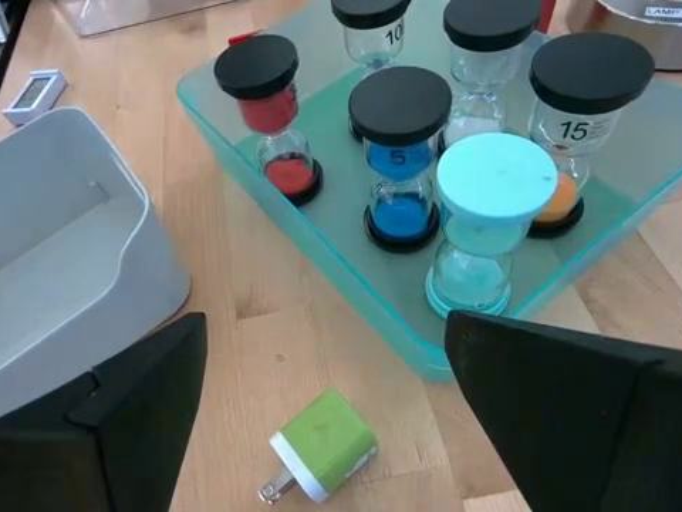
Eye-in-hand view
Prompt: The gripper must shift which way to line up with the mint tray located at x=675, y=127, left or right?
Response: Going by the photo, right.

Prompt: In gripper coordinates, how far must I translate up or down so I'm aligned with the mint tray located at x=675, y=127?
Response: Go 3.5 cm up.

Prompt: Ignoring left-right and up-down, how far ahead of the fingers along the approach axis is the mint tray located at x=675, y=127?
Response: 14.1 cm along the approach axis.

